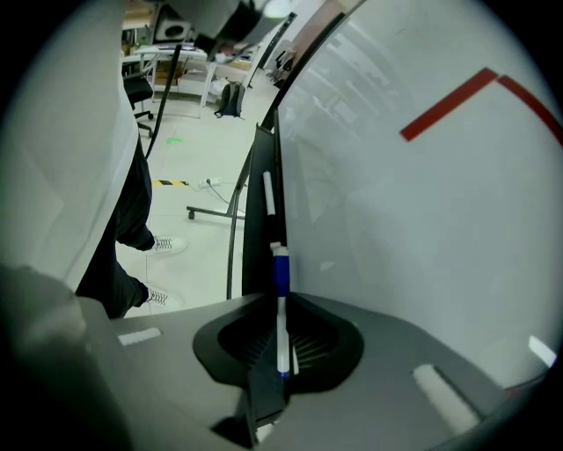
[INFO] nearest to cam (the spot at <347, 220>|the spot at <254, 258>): spot at <347, 220>
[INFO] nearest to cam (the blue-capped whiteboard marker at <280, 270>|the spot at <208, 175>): blue-capped whiteboard marker at <280, 270>
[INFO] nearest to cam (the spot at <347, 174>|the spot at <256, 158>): spot at <347, 174>
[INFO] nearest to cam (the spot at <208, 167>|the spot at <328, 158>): spot at <328, 158>
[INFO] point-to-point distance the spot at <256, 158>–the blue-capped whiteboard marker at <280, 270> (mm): 165
